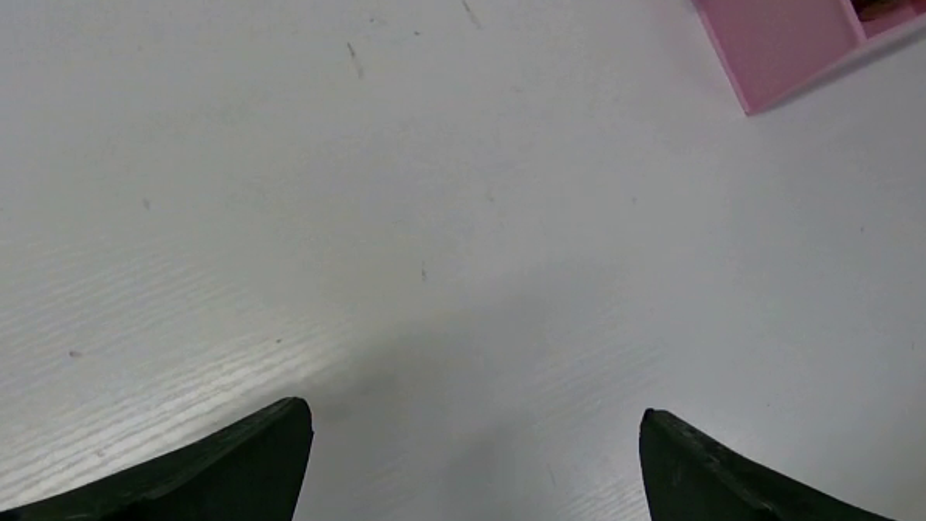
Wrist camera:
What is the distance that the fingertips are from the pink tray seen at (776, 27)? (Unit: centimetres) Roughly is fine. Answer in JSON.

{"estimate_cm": 29}

